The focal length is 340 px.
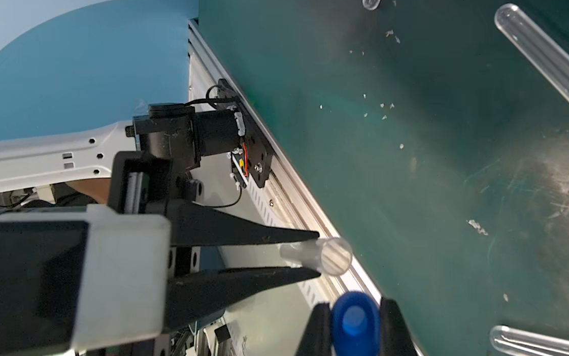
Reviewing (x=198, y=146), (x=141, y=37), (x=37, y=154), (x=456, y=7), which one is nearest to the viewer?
(x=456, y=7)

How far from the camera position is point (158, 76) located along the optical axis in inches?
30.10

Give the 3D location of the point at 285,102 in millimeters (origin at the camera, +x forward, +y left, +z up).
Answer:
(419, -3, 88)

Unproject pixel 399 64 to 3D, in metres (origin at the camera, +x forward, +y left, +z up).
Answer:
(0.245, -0.089, 0.082)

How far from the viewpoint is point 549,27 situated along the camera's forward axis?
0.487ft

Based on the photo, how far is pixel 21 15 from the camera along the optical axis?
2.021 feet

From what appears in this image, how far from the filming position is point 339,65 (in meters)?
0.310

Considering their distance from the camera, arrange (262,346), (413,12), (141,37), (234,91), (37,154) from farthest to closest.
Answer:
(141,37)
(262,346)
(234,91)
(37,154)
(413,12)

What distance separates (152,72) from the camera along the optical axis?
2.474 feet

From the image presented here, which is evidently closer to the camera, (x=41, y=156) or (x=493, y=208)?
(x=493, y=208)

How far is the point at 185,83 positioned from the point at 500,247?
724 millimetres

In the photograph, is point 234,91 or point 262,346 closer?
point 234,91

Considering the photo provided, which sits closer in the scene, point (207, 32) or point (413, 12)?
point (413, 12)

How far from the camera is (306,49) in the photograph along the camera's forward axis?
35.5 cm

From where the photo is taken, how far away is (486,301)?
0.219 m

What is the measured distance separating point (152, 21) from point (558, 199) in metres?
0.721

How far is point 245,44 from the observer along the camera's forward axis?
493 mm

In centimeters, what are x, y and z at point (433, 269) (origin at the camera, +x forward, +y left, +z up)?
(25.5, -11.5, -6.5)

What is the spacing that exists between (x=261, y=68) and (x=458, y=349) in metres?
0.367

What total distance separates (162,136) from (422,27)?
355mm

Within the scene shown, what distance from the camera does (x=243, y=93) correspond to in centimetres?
52.7

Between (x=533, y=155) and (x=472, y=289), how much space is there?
10.1 cm

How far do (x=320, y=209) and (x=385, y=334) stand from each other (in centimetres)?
31.1
